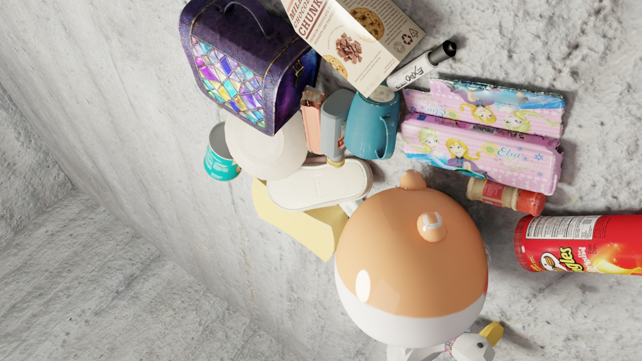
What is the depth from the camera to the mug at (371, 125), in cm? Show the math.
Opposite edges: (382, 82), (370, 159)
Physical span across the line of sight ≈ 12.2 cm
Span in the image = sqrt((382 - 370)^2 + (159 - 82)^2) = 78 px
Focal length ≈ 460 px
Distance from the camera = focal length * physical span / span in the image = 460 * 12.2 / 78 = 71.9 cm
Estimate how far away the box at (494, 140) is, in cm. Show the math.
Opposite edges: (402, 124), (563, 149)
Physical span across the line of sight ≈ 23.0 cm
Span in the image = sqrt((563 - 402)^2 + (149 - 124)^2) = 163 px
Distance from the camera = focal length * physical span / span in the image = 460 * 23.0 / 163 = 64.9 cm
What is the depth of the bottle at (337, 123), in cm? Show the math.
Opposite edges: (341, 88), (329, 164)
Physical span across the line of sight ≈ 13.7 cm
Span in the image = sqrt((341 - 329)^2 + (164 - 88)^2) = 77 px
Distance from the camera = focal length * physical span / span in the image = 460 * 13.7 / 77 = 81.8 cm
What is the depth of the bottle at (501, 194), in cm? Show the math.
Opposite edges: (467, 187), (544, 206)
Physical span across the line of sight ≈ 11.9 cm
Span in the image = sqrt((544 - 467)^2 + (206 - 187)^2) = 79 px
Distance from the camera = focal length * physical span / span in the image = 460 * 11.9 / 79 = 69.3 cm
